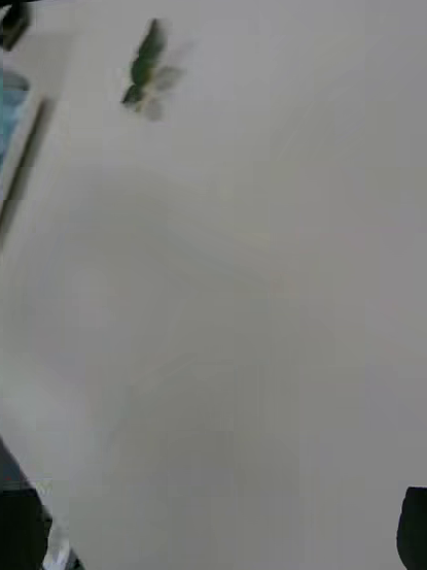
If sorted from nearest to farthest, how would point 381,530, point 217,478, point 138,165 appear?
point 381,530
point 217,478
point 138,165

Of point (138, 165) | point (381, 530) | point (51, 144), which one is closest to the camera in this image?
point (381, 530)

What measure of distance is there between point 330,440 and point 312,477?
1.37 inches

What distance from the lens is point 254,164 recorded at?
0.42 m

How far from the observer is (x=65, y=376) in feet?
1.80

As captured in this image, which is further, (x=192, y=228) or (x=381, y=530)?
(x=192, y=228)

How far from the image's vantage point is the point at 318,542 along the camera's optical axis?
31.0 cm

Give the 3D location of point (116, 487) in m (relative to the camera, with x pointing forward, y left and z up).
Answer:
(0.454, 0.111, -0.232)

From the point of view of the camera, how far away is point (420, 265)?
0.31m

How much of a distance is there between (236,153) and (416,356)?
27.2cm

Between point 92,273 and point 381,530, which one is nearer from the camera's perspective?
point 381,530

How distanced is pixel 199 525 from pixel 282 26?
515mm

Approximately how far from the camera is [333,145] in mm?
371

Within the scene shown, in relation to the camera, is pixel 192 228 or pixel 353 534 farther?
pixel 192 228

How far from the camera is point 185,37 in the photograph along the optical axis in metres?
0.53

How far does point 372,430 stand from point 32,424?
484 mm

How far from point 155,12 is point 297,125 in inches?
13.22

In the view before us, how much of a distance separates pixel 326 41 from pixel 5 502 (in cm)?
44.8

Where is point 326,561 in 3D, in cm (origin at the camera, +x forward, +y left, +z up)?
(30.4, -8.8, -21.5)

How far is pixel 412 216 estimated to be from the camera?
318 mm

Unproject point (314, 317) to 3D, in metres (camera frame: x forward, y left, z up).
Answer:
(0.350, -0.087, -0.029)

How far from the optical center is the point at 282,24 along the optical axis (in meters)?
0.44

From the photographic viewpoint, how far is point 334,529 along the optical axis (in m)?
0.30
